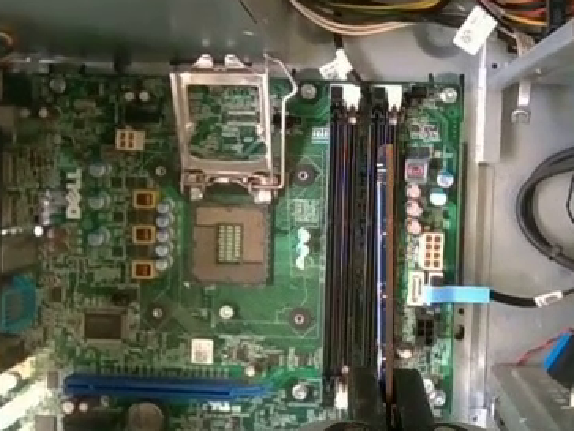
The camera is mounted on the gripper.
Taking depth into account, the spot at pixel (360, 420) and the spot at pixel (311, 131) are 21.4 centimetres apart.
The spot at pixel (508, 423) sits 28.4 centimetres from the camera.
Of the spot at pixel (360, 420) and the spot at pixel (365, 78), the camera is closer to the spot at pixel (360, 420).
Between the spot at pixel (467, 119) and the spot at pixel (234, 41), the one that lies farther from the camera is the spot at pixel (467, 119).
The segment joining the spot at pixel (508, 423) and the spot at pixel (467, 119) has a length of 15.2 centimetres.
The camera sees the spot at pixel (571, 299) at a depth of 32.6 centimetres.
